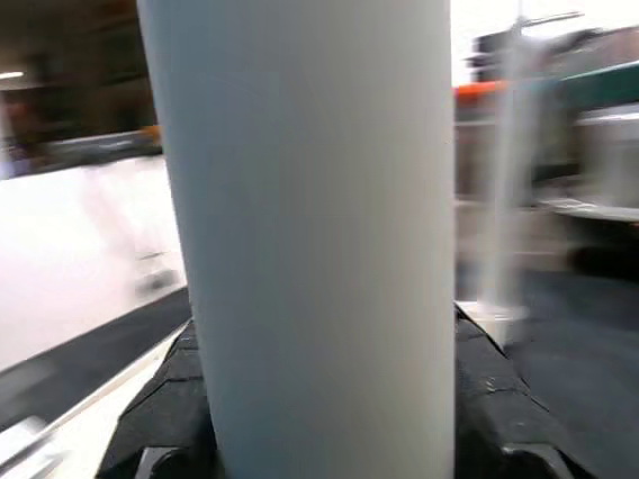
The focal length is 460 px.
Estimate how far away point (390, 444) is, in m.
0.056
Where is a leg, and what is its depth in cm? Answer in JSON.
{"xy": [313, 258], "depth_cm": 5.5}
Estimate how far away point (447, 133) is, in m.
0.060
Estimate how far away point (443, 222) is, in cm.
6.1
